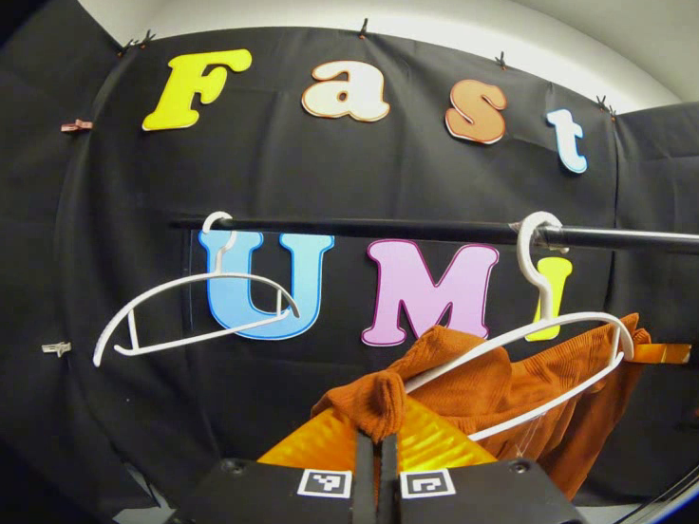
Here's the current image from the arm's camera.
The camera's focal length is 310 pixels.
1. does the point at (x=230, y=196) sit further than 1.6 m away from the lens
Yes or no?
No.
2. Estimate the camera's range to the point at (x=344, y=132). (Unit: metres) Number only.
0.725
3. What's the range from the camera to the point at (x=255, y=266) in metres? Number only.
0.716
4. camera to the point at (x=139, y=161) distance pls
(Unit: metres) Number only.
0.672
5. For this image, is the camera closer to the point at (x=592, y=77) or not, when compared with the point at (x=336, y=150)? Yes or no?
No.
